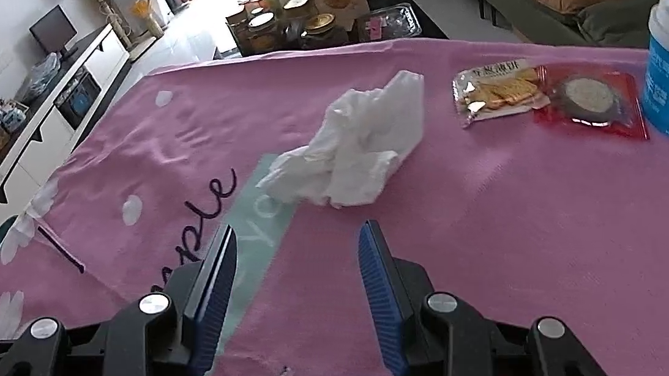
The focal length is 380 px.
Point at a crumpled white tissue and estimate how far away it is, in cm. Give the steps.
Pixel: (352, 147)
Endpoints: (304, 201), (424, 82)
Size in pixels = sqrt((424 - 304)**2 + (201 - 82)**2) = 169 px
Real size ~ 10.2 cm
Depth = focal length * real size / size in pixels = 380 * 10.2 / 169 = 22.9 cm
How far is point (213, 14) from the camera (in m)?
2.890
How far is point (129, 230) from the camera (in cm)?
25.0
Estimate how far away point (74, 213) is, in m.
0.293
